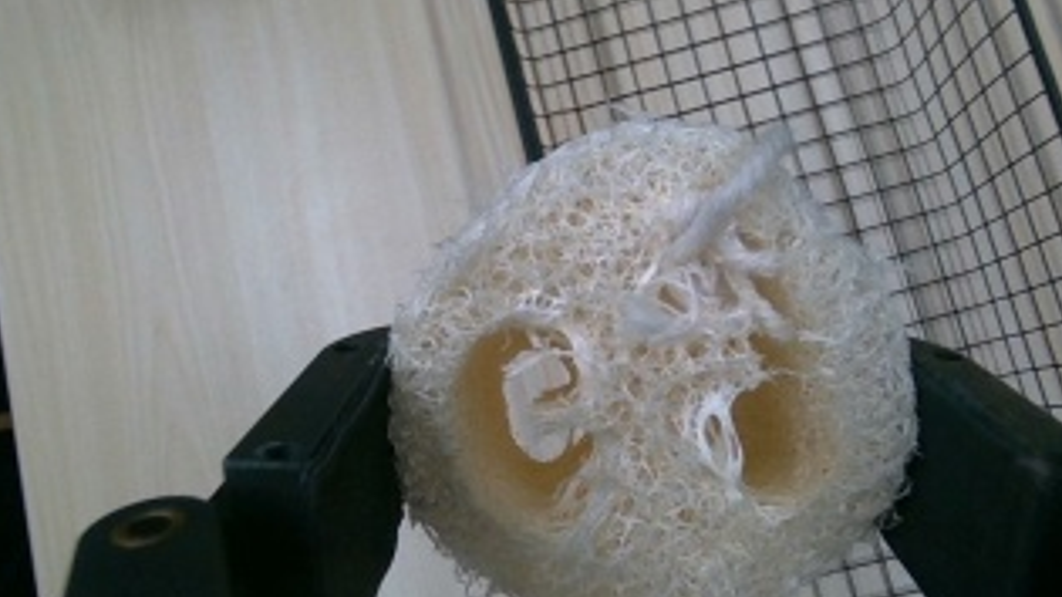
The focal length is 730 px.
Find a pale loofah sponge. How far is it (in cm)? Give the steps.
Pixel: (655, 399)
Edge pixels: (443, 547), (849, 239)
Size in the image = √((849 - 443)² + (547 - 239)²) = 510 px
Physical size ≈ 5.5 cm
Distance = focal length · physical size / size in the image = 730 · 5.5 / 510 = 7.9 cm
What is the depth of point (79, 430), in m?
0.30
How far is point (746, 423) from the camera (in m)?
0.08
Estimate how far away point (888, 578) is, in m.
0.26
